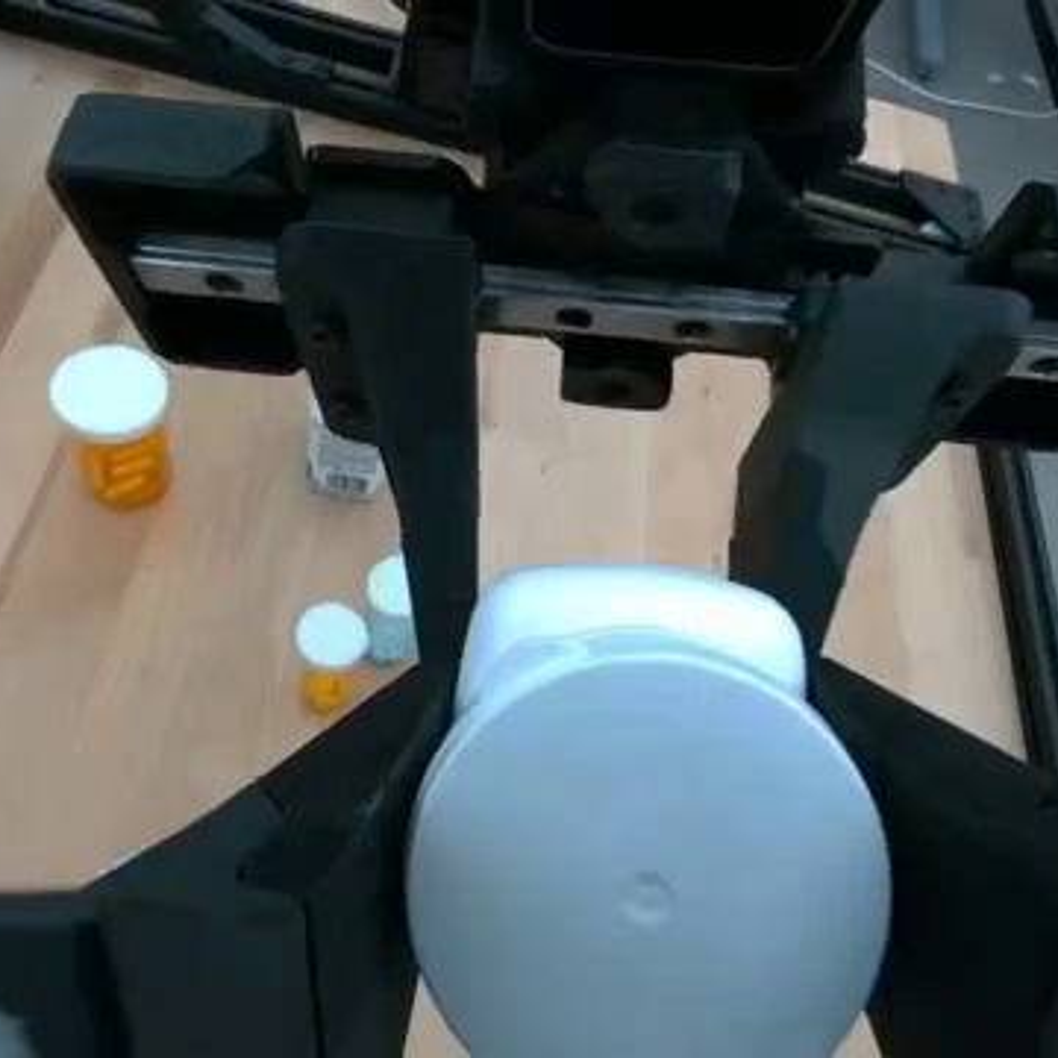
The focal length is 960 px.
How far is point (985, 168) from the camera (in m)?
2.226
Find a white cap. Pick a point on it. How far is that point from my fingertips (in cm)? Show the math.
Where the fingertips would meet: pixel (614, 697), depth ≈ 10.9 cm
White cap: pixel (110, 392), depth ≈ 38.4 cm
Forward = object depth - fingertip depth = 38.4 - 10.9 = 27.5 cm
Right of the fingertips ≈ -17.7 cm
Down from the fingertips ≈ -7.6 cm
Distance = sqrt(forward^2 + right^2 + down^2) = sqrt(27.5^2 + (-17.7)^2 + (-7.6)^2) = 33.6 cm
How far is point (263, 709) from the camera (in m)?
0.401
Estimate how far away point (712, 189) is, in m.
0.140
